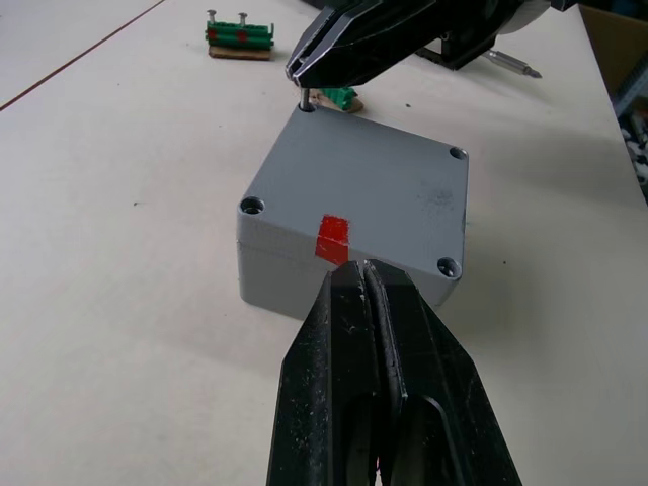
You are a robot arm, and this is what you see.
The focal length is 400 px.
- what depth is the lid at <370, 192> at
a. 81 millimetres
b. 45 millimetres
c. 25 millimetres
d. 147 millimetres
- d
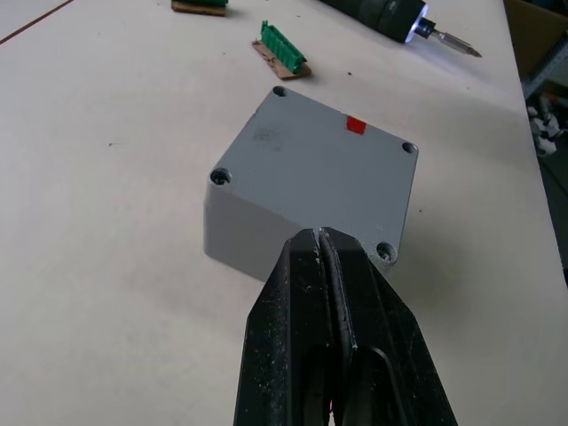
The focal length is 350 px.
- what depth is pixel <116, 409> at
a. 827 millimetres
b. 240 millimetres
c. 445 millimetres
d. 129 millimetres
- d
